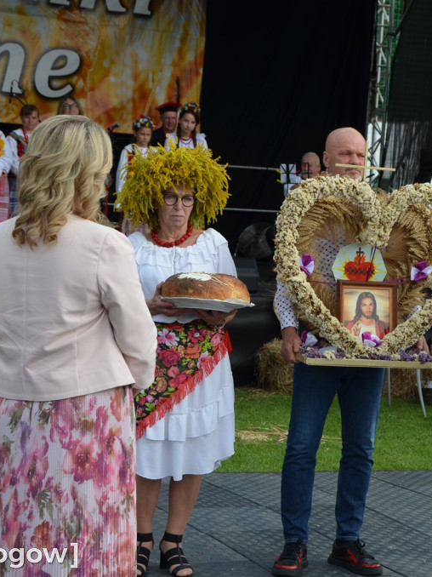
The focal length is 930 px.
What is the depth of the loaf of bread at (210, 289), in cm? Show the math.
Edge pixels: (160, 286), (249, 292)
Actual size ≈ 35.3 cm
Size in the image = √((249 - 160)² + (292 - 286)²) = 89 px
Distance = focal length · actual size / size in the image = 930 · 35.3 / 89 = 368.9 cm
